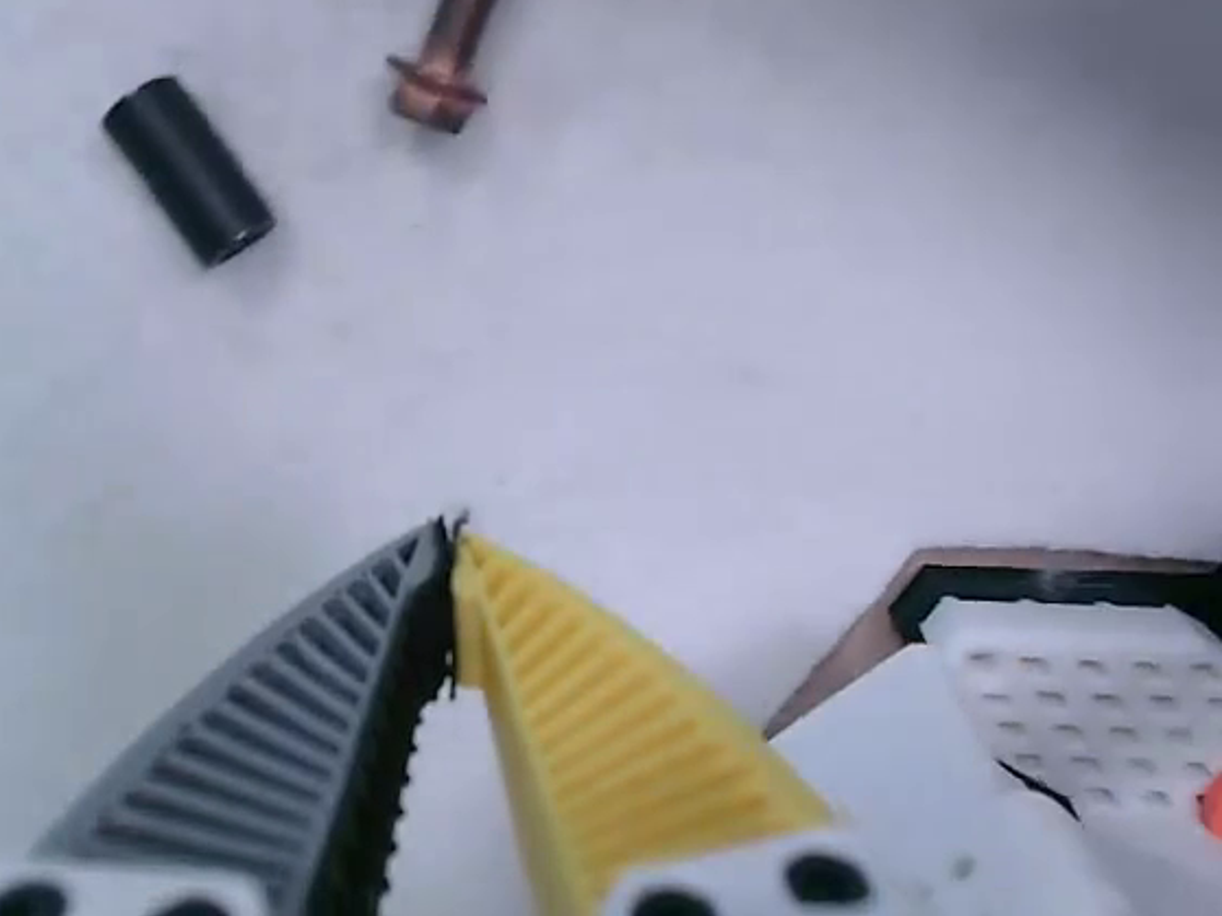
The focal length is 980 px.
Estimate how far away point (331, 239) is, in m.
0.208
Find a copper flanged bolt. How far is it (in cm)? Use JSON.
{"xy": [468, 3], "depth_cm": 18.2}
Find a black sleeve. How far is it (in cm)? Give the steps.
Location: (189, 169)
Opposite edges: (153, 195), (225, 142)
Size in the image = √((225 − 153)² + (195 − 142)²) = 89 px
True size ≈ 1.8 cm
Depth = focal length × true size ÷ size in the image = 980 × 1.8 ÷ 89 = 19.8 cm
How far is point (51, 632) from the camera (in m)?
0.243
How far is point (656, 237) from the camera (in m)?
0.198
